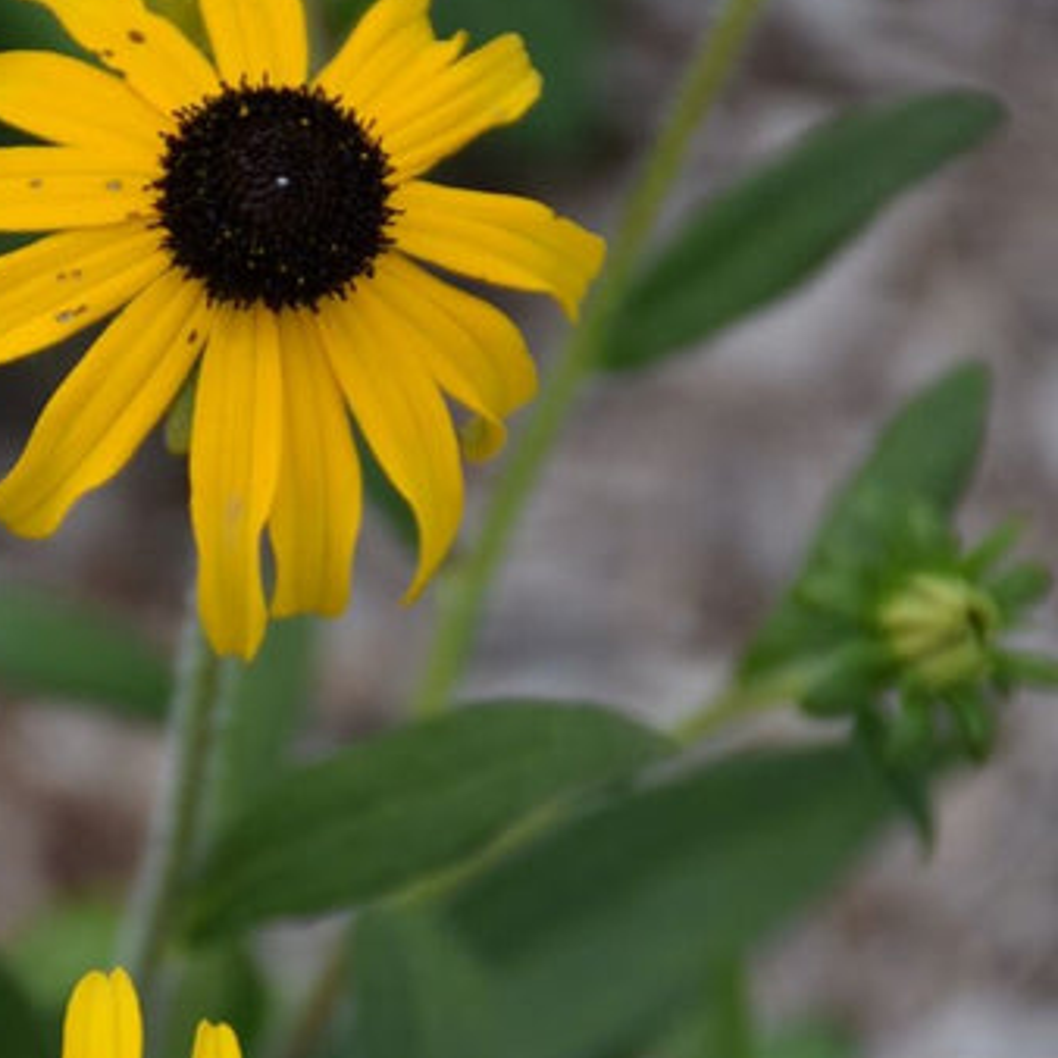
Q: Width across the dark flower disc @ (x=273, y=195), please. Use cm.
A: 1.7 cm.
Q: How far should the jaws open to grab the yellow petal @ (x=236, y=471)? Use cm.
A: 0.6 cm.
Q: Depth of the green leaf @ (x=405, y=806) from the viewer?
A. 16.9 cm B. 4.3 cm C. 33.4 cm D. 8.5 cm
A: C. 33.4 cm
Q: Give me the direct distance from the dark flower disc @ (x=273, y=195) to the green leaf @ (x=405, y=806).
A. 16.1 cm B. 7.3 cm C. 10.8 cm D. 24.0 cm
A: B. 7.3 cm
Q: Please estimate the real-world length of the yellow petal @ (x=236, y=471), taking its longest visible dimension.
A. 1.2 cm B. 2.5 cm
A: B. 2.5 cm
Q: Find the distance between the yellow petal @ (x=236, y=471) and the green stem @ (x=605, y=295).
A. 15.5 cm B. 8.8 cm
A: B. 8.8 cm
